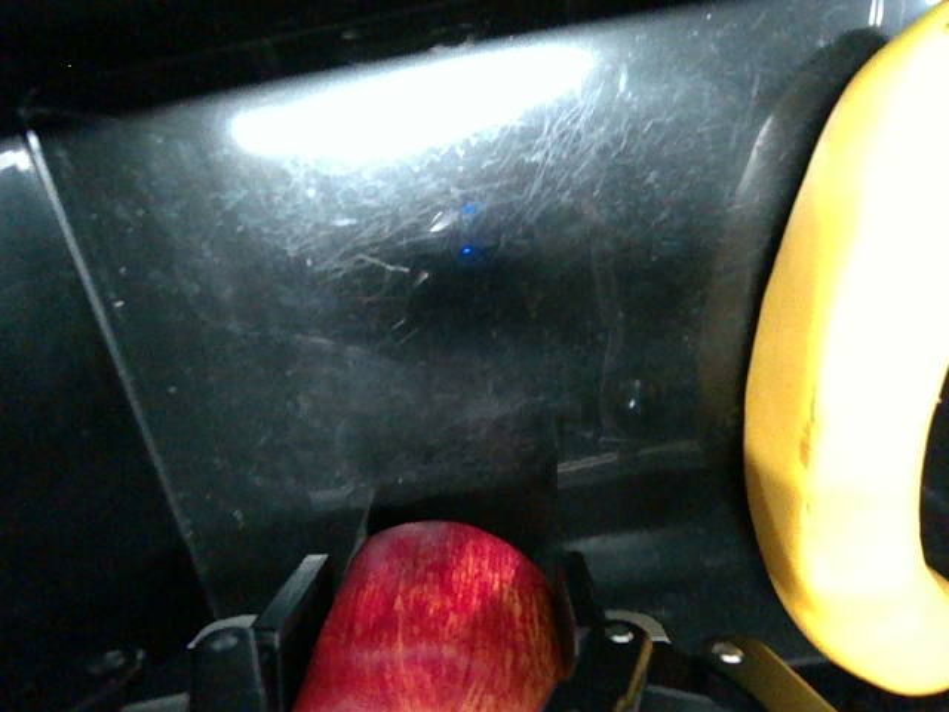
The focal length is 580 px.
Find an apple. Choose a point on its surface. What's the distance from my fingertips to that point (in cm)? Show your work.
Where the fingertips would meet: pixel (443, 579), depth ≈ 16.4 cm
Apple: pixel (439, 626), depth ≈ 12.3 cm
Forward = object depth - fingertip depth = 12.3 - 16.4 = -4.1 cm
Right of the fingertips ≈ 0.2 cm
Down from the fingertips ≈ -0.6 cm
Distance = √(forward² + right² + down²) = √((-4.1)² + 0.2² + (-0.6)²) = 4.1 cm
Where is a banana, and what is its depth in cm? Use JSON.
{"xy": [851, 340], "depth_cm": 12.8}
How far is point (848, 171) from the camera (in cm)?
12.7
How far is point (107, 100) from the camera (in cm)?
14.5
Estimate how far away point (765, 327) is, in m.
0.151
